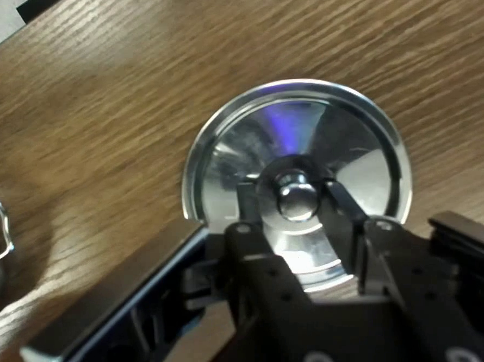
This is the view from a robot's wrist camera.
> distance the lid located at x=309, y=118 and the round knob located at x=297, y=192
Use inches. No need to be exact. Use a full sentence.
Measured point to point, the lid located at x=309, y=118 and the round knob located at x=297, y=192 are 1 inch apart.
> What's the depth of the round knob in this frame? Use inches. No need to be exact. Tell me briefly.
The round knob sits 6 inches from the camera.
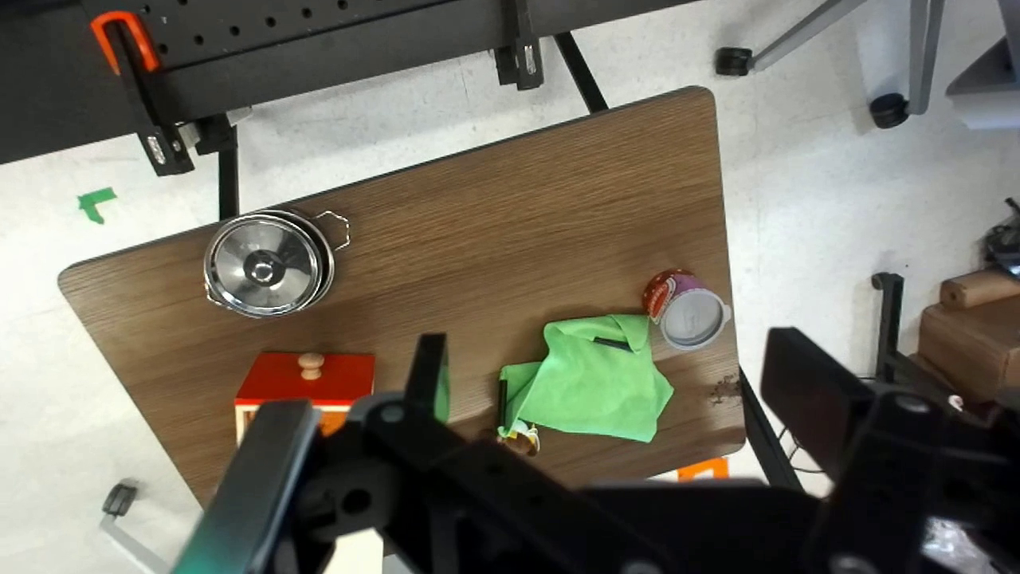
> What's the depth of the lid located at x=264, y=257 in this frame? Use inches. No need to be exact. Tell me briefly.
The lid located at x=264, y=257 sits 20 inches from the camera.
